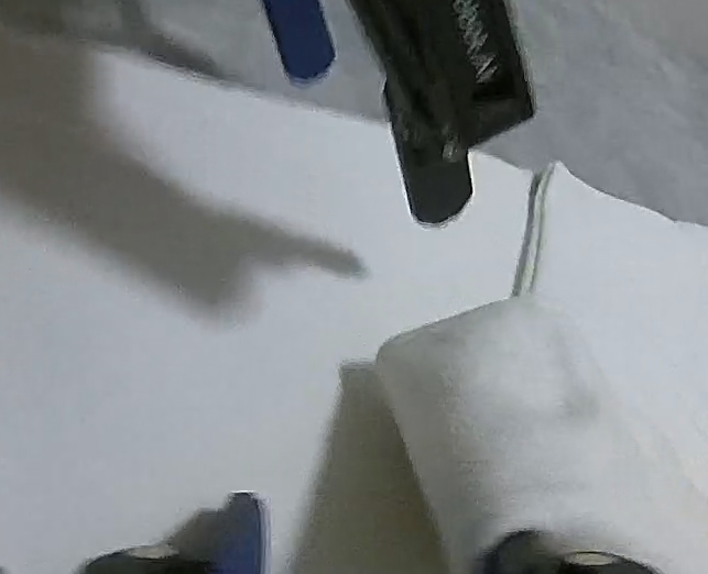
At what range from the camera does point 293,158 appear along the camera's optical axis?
10.87 inches

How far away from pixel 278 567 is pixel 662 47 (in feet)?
2.39

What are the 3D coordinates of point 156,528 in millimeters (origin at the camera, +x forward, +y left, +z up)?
(160, 41, -49)

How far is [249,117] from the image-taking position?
277mm

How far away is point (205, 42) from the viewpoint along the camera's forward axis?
0.30 metres

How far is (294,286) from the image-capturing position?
23.2cm

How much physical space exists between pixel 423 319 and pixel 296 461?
76mm

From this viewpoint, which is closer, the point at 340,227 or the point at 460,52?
the point at 460,52

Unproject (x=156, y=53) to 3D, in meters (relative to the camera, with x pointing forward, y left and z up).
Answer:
(0.278, 0.070, 0.083)

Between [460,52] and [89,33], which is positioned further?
[89,33]

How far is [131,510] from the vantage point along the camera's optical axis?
160mm

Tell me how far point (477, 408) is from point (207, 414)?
65mm

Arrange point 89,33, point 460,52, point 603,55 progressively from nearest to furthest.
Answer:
1. point 460,52
2. point 89,33
3. point 603,55

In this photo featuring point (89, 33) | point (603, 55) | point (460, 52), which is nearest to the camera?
point (460, 52)

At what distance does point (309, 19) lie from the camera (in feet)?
0.91

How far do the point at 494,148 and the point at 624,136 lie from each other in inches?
6.71

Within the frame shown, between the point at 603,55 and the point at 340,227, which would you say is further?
the point at 603,55

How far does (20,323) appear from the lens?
173mm

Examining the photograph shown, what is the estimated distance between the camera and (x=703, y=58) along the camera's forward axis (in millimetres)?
861

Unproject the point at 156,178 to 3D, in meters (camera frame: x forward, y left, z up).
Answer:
(0.231, 0.057, 0.032)

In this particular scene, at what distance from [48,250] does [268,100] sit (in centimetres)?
12.4

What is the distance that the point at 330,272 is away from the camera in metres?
0.24

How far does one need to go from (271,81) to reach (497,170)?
11.2cm
